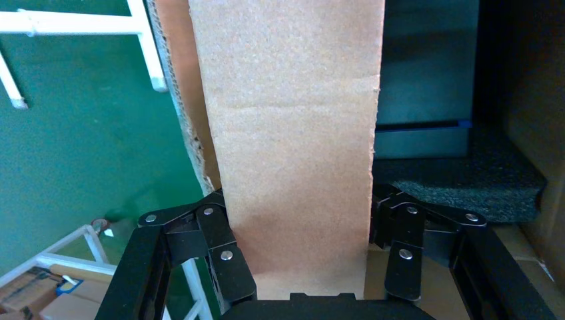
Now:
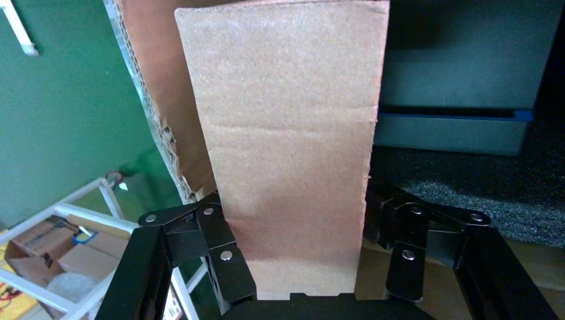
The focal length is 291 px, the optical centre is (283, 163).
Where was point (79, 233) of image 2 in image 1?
[63, 283]
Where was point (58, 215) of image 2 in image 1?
[41, 266]
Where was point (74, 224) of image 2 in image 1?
[57, 274]
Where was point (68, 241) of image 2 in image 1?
[51, 292]
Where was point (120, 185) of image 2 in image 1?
[105, 232]
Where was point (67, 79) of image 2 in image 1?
[55, 129]
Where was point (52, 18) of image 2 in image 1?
[44, 74]
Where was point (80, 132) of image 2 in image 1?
[66, 180]
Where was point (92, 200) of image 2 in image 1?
[76, 249]
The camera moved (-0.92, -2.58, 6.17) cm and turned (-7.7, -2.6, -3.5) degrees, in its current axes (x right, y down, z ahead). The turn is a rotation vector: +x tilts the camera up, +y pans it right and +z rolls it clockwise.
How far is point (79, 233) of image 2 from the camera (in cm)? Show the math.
Match in image 1: (63, 283)
Lens distortion: small
Without the rotation = (63, 283) rotated by (7.7, 2.6, 3.5) degrees = (86, 224)
Disparity in y = 224 − 233 = -9 px, too small to triangulate
Depth by eye ≈ 129.9 cm
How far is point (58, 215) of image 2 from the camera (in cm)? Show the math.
Match in image 1: (41, 266)
Lens distortion: small
Without the rotation = (41, 266) rotated by (7.7, 2.6, 3.5) degrees = (66, 208)
Disparity in x = 66 − 58 = 8 px, too small to triangulate
Depth by eye ≈ 143.2 cm
